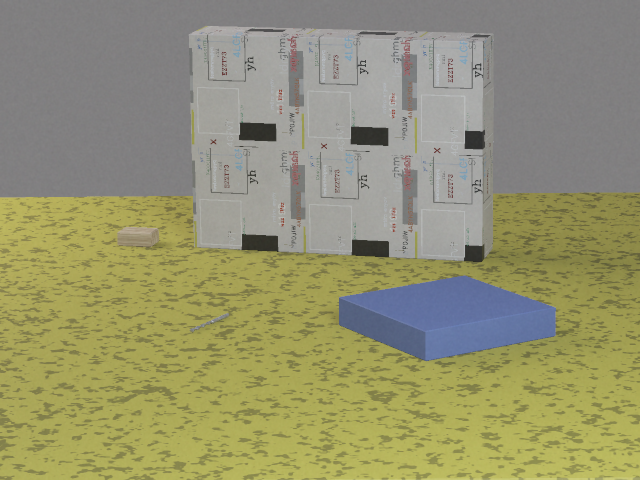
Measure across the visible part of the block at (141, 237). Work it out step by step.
Physical span ≈ 3.9 cm
Edge pixels: (117, 237), (158, 237)
Span in pixels = 158 - 117 = 41 px
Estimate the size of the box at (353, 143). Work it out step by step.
Physical span ≈ 28.0 cm
Edge pixels: (191, 139), (492, 147)
Span in pixels = sqrt((492 - 191)^2 + (147 - 139)^2) = 301 px
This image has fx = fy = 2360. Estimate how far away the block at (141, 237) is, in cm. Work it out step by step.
Distance = focal length * physical span / span in pixels = 2360 * 3.9 / 41 = 224.5 cm
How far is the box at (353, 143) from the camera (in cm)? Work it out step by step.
Distance = focal length * physical span / span in pixels = 2360 * 28.0 / 301 = 219.5 cm
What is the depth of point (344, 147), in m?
2.164
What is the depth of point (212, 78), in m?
2.181
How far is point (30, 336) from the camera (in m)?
1.932
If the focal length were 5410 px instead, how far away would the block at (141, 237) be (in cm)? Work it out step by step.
Distance = focal length * physical span / span in pixels = 5410 * 3.9 / 41 = 514.6 cm
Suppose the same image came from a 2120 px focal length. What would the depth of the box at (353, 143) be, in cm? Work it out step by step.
Distance = focal length * physical span / span in pixels = 2120 * 28.0 / 301 = 197.2 cm
